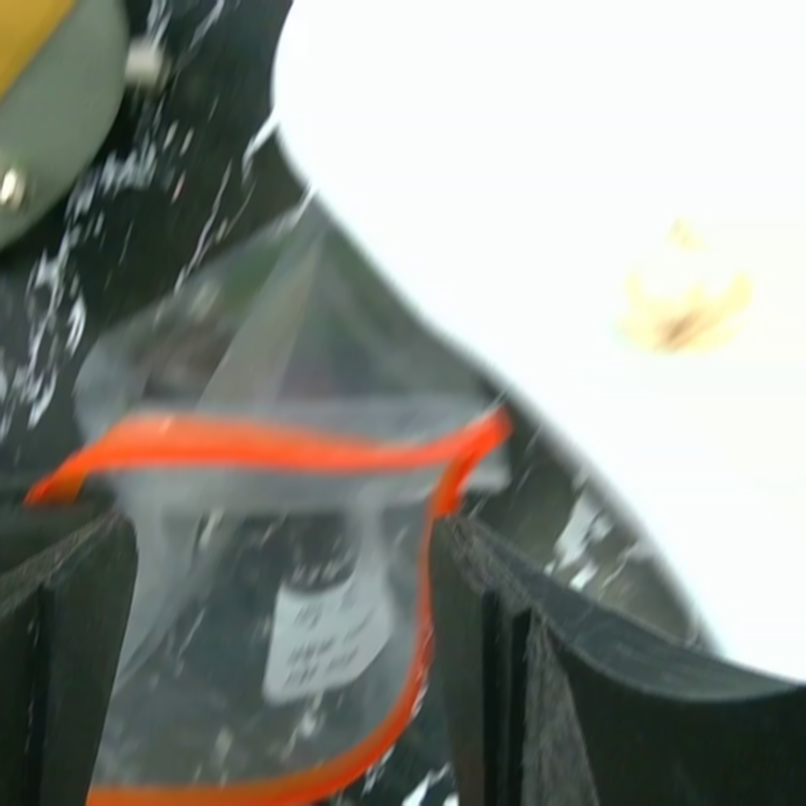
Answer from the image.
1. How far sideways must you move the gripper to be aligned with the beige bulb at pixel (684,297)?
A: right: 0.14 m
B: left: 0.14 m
A
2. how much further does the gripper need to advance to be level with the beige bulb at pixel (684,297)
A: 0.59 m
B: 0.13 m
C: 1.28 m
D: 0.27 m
B
